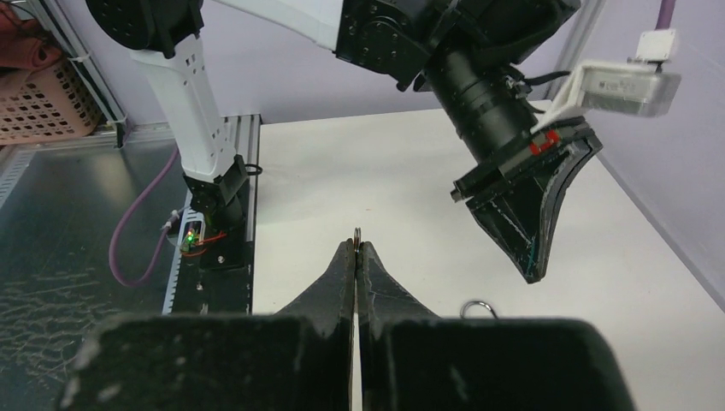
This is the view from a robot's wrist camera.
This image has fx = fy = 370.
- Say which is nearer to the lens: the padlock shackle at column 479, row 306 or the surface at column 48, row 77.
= padlock shackle at column 479, row 306
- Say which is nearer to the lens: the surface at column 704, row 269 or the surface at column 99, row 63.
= surface at column 704, row 269
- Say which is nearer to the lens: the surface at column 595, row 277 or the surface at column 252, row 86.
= surface at column 595, row 277
